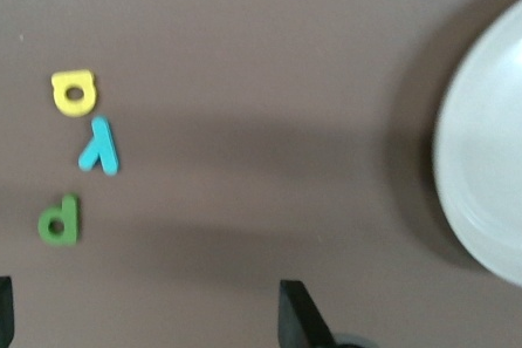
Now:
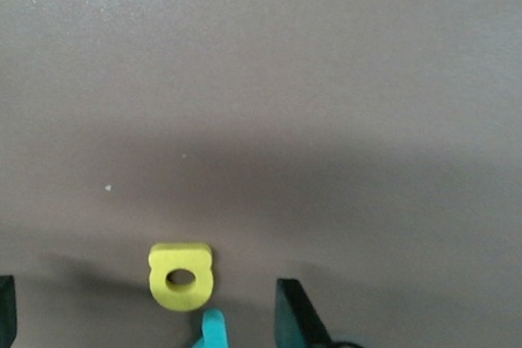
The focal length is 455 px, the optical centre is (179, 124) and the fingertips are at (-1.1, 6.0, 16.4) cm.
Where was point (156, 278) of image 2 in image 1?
[58, 93]
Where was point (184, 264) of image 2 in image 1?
[75, 82]
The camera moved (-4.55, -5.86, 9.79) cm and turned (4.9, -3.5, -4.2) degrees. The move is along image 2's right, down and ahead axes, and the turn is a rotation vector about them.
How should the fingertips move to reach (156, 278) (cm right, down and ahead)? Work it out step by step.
Match in image 1: (58, 93)
Lens distortion: small
Without the rotation = (58, 93) rotated by (-4.9, 3.5, 4.2) degrees = (89, 124)
Parallax in y = 124 − 278 = -154 px
Pixels from centre = 124 − 124 = 0 px
Depth = (focal length × move down − pixels from centre × move ahead) / parallax = (455 × (-5.86) − 0 × 9.79) / (-154) = (-2666.3 − 0) / (-154) = -2666.3 / (-154) = 17.3 cm
Right of the camera = (x − centre x) × depth / focal length = (156 − 179) × 17.3 / 455 = -0.9 cm
Down from the camera = (y − centre y) × depth / focal length = (278 − 124) × 17.3 / 455 = 5.9 cm
From the fingertips = (right, down, depth) − fingertips = (-0.9, 5.9, 17.3) − (-1.1, 6.0, 16.4) = (0.2, -0.1, 0.9) cm
If I closed now, would that point be between the fingertips? maybe
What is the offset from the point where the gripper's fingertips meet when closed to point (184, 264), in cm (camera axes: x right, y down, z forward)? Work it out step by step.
Match in image 1: (75, 82)
Lens distortion: small
Without the rotation = (75, 82) rotated by (-4.9, 3.5, 4.2) degrees = (106, 115)
Parallax in y = 115 − 264 = -149 px
Pixels from centre = 115 − 124 = -9 px
Depth = (focal length × move down − pixels from centre × move ahead) / parallax = (455 × (-5.86) − (-9) × 9.79) / (-149) = (-2666.3 − (-88.11)) / (-149) = -2578.19 / (-149) = 17.3 cm
Right of the camera = (x − centre x) × depth / focal length = (184 − 179) × 17.3 / 455 = 0.2 cm
Down from the camera = (y − centre y) × depth / focal length = (264 − 124) × 17.3 / 455 = 5.3 cm
From the fingertips = (right, down, depth) − fingertips = (0.2, 5.3, 17.3) − (-1.1, 6.0, 16.4) = (1.3, -0.7, 0.9) cm
If I closed now, would that point be between the fingertips? maybe
